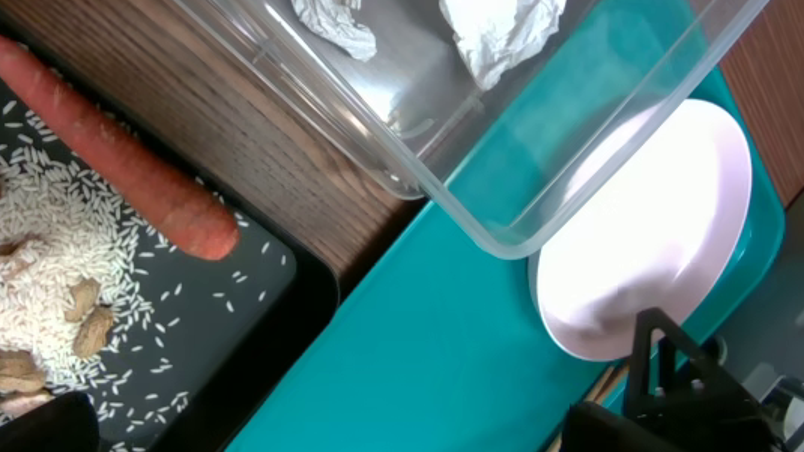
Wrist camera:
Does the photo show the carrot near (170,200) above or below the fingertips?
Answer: above
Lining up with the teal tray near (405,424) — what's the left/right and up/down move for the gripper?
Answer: 5.2 centimetres to the right and 19.0 centimetres down
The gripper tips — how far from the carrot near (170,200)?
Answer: 14.5 centimetres
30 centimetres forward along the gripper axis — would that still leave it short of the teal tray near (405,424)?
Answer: no
